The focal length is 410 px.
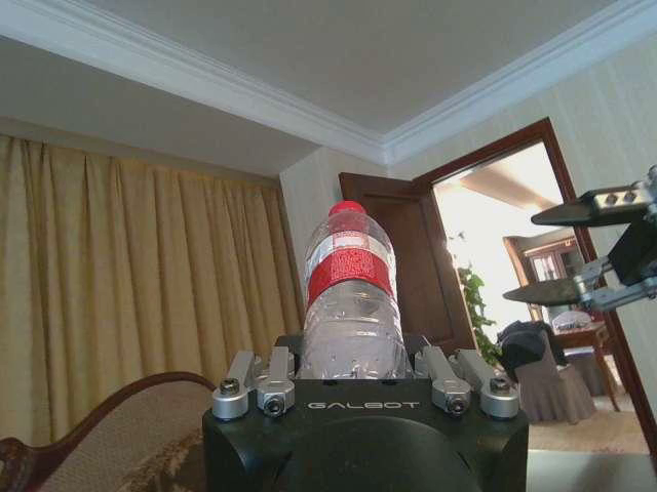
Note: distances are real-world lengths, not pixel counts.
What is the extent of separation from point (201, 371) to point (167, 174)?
1275mm

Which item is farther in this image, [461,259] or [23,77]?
[461,259]

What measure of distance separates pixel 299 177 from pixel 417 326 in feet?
3.968

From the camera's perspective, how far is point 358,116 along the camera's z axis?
2738mm

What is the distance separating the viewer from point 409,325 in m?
2.331

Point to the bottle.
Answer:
[349, 292]

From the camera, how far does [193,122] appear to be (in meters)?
2.046

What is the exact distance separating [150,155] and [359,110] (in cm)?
135.0

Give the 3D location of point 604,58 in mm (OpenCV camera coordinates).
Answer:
(1478, -1040, 2166)

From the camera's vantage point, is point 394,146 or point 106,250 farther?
point 394,146

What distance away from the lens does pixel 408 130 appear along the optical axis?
2962mm

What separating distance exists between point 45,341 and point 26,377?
19.2 cm

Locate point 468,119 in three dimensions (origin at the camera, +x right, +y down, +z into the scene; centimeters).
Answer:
(91.7, -87.6, 267.5)

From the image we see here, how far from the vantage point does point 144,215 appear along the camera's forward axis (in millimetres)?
2426

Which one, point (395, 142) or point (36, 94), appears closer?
point (36, 94)

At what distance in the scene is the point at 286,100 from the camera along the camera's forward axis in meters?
2.349

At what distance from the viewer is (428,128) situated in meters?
2.873

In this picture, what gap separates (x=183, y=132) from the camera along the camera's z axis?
211.3 centimetres
